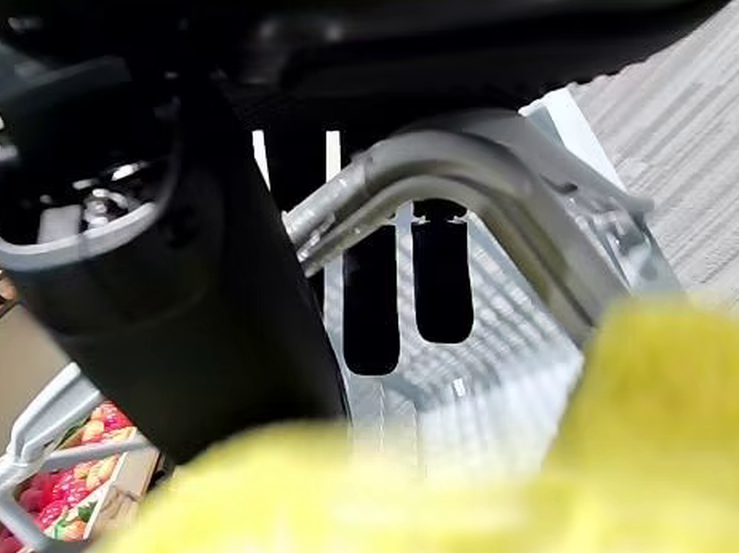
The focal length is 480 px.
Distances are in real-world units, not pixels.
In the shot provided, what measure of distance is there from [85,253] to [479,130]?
0.059 meters

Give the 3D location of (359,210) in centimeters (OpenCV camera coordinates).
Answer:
(-0.2, -1.1, 8.1)

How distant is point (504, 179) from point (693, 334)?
0.139 feet

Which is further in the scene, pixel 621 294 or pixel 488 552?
pixel 621 294

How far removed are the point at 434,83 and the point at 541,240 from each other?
0.030 metres

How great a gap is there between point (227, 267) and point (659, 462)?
0.053 m

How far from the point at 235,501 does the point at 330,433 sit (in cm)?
1.9

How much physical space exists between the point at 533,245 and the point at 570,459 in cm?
3.3

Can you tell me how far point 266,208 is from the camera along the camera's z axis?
0.064 m

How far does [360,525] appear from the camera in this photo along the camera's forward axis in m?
0.049

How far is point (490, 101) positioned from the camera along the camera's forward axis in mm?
71

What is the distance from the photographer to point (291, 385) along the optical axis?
0.074 metres

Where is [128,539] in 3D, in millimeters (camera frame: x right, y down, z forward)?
(-37, 40, 72)

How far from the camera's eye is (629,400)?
6.0cm

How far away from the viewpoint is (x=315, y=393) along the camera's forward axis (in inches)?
3.10

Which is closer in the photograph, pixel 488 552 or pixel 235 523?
pixel 488 552

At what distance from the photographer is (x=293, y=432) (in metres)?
0.079

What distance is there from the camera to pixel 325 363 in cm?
8.0

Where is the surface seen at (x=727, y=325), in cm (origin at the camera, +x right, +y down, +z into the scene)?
(6.2, 0.8, 9.0)

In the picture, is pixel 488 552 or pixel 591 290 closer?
pixel 488 552

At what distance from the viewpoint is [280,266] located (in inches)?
2.61
